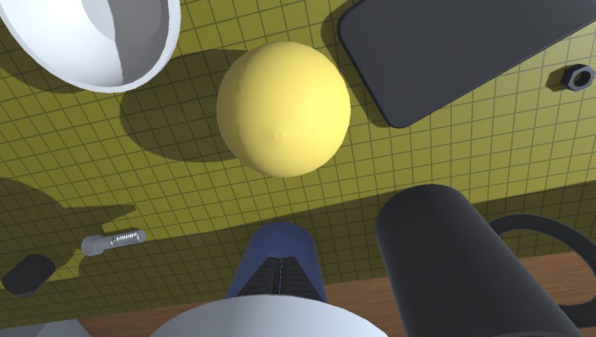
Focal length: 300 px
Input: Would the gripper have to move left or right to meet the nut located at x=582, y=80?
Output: right
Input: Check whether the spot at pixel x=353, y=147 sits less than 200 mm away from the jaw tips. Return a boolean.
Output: true
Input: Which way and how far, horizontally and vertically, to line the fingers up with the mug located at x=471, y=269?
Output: right 90 mm and down 9 mm
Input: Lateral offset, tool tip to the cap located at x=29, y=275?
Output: left 206 mm
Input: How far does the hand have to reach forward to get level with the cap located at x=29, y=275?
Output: 75 mm
